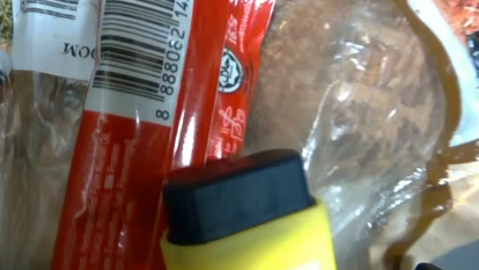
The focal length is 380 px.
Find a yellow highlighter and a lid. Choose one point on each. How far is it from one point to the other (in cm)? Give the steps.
Yellow highlighter: at (248, 250), depth ≈ 4.9 cm
Lid: at (229, 195), depth ≈ 4.9 cm
Difference across the image ≈ 0.8 cm
Depth difference = 4.9 - 4.9 = 0.0 cm
Total distance = √(difference across the image² + depth difference²) = √(0.8² + 0.0²) = 0.8 cm
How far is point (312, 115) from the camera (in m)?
0.070
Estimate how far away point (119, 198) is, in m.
0.061
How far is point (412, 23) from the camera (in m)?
0.073
